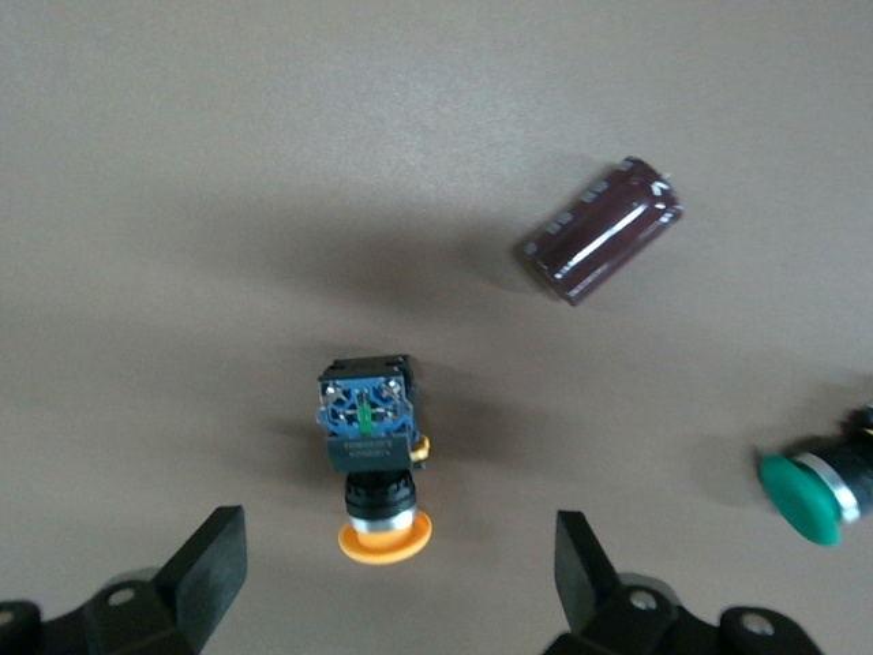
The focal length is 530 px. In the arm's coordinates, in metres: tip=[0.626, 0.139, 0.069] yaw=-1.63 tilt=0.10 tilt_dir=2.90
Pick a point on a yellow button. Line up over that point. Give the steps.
Yellow button: pixel (370, 456)
Where the gripper would land: (413, 460)
Error right in the picture ≈ -0.016 m
Error up in the picture ≈ 0.002 m
Picture right, in the arm's axes = (cos(yaw), sin(yaw)) = (cos(-1.63), sin(-1.63)) = (-0.059, -0.998)
Picture up, in the arm's axes = (-sin(yaw), cos(yaw)) = (0.998, -0.059)
Move = error right * picture right + error up * picture up = -0.016 * (-0.059, -0.998) + 0.002 * (0.998, -0.059) = (0.003, 0.016) m
Target = tip + move = (0.626, 0.139) + (0.003, 0.016) = (0.629, 0.155) m
Distance to move = sqrt(0.003^2 + 0.016^2) = 0.016 m
Lined up before the move (within 0.02 m)? 0.016 < 0.02, so yes
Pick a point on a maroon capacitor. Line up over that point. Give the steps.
Maroon capacitor: pixel (602, 232)
Where the gripper would land: (413, 460)
Error right in the picture ≈ 0.068 m
Error up in the picture ≈ 0.086 m
Picture right, in the arm's axes = (cos(yaw), sin(yaw)) = (cos(-1.63), sin(-1.63)) = (-0.059, -0.998)
Picture up, in the arm's axes = (-sin(yaw), cos(yaw)) = (0.998, -0.059)
Move = error right * picture right + error up * picture up = 0.068 * (-0.059, -0.998) + 0.086 * (0.998, -0.059) = (0.082, -0.073) m
Target = tip + move = (0.626, 0.139) + (0.082, -0.073) = (0.708, 0.066) m
Distance to move = sqrt(0.082^2 + (-0.073)^2) = 0.110 m
Lined up before the move (within 0.02 m)? 0.110 >= 0.02, so no
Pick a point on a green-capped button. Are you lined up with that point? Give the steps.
Green-capped button: pixel (812, 494)
Where the gripper would land: (413, 460)
Error right in the picture ≈ 0.159 m
Error up in the picture ≈ -0.017 m
Picture right, in the arm's axes = (cos(yaw), sin(yaw)) = (cos(-1.63), sin(-1.63)) = (-0.059, -0.998)
Picture up, in the arm's axes = (-sin(yaw), cos(yaw)) = (0.998, -0.059)
Move = error right * picture right + error up * picture up = 0.159 * (-0.059, -0.998) + (-0.017) * (0.998, -0.059) = (-0.026, -0.158) m
Target = tip + move = (0.626, 0.139) + (-0.026, -0.158) = (0.600, -0.019) m
Distance to move = sqrt((-0.026)^2 + (-0.158)^2) = 0.160 m
Lined up (within 0.02 m)? 0.160 >= 0.02, so no
